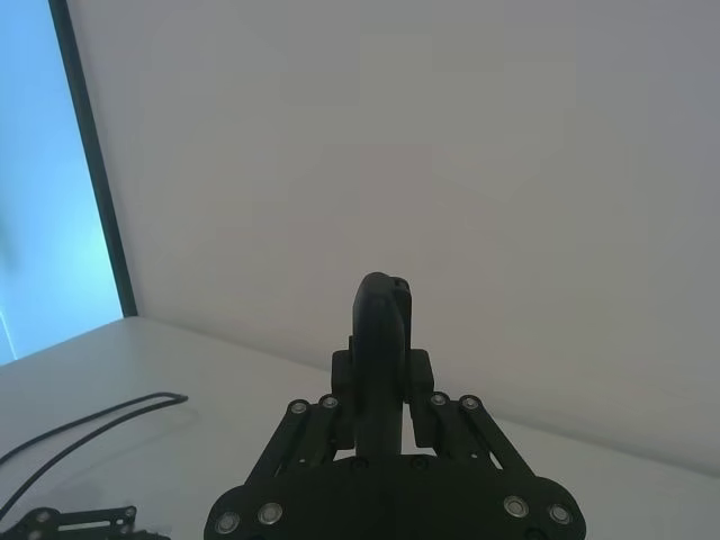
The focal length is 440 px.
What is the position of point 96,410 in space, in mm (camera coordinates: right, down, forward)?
(-291, 153, 478)

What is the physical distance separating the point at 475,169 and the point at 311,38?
0.21 metres

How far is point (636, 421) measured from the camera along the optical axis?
393 millimetres

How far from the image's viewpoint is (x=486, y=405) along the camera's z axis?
0.47 meters

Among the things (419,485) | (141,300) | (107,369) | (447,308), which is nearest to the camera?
(419,485)

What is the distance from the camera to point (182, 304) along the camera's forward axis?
67.3cm

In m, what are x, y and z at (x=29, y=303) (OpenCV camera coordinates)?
(-0.877, 0.088, 1.155)

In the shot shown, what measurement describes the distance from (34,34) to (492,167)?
34.93 inches

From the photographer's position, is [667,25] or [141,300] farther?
[141,300]

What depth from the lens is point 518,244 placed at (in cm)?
40.0

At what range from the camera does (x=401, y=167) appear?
0.43 meters

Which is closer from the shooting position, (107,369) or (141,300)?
(107,369)

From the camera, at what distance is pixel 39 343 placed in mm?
1200

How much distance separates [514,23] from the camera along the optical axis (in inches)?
13.66

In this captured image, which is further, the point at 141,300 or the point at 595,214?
the point at 141,300

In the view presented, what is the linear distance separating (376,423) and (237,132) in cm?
45.0

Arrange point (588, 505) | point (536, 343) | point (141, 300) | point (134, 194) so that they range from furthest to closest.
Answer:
point (141, 300)
point (134, 194)
point (536, 343)
point (588, 505)

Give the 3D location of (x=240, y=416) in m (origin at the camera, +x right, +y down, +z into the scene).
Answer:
(-0.126, 0.152, 0.456)

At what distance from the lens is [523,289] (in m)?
0.41

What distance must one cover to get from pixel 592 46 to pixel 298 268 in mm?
365

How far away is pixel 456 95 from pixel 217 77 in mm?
287

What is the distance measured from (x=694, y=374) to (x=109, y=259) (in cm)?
77.3

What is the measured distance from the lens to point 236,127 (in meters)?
0.52
